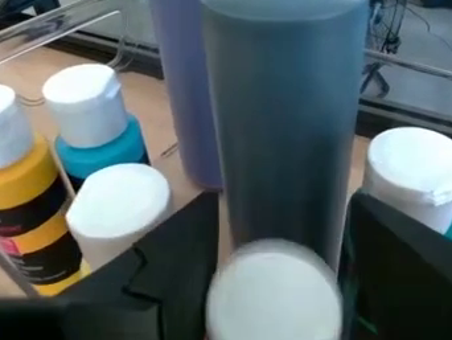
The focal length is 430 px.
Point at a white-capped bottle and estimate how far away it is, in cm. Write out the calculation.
Location: (272, 299)
Edges: (206, 309), (341, 309)
Size in pixels = 341 - 206 = 135 px
Real size ≈ 2.7 cm
Depth = focal length × real size / size in pixels = 430 × 2.7 / 135 = 8.6 cm
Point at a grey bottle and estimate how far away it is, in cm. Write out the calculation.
Location: (283, 102)
Edges: (209, 72), (358, 90)
Size in pixels = √((358 - 209)² + (90 - 72)²) = 150 px
Real size ≈ 4.6 cm
Depth = focal length × real size / size in pixels = 430 × 4.6 / 150 = 13.2 cm
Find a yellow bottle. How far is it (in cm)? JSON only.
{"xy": [7, 173], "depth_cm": 15.6}
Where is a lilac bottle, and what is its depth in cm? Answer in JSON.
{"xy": [185, 49], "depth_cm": 19.3}
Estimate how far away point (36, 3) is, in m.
0.454
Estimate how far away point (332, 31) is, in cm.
11.2
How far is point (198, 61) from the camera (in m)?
0.195
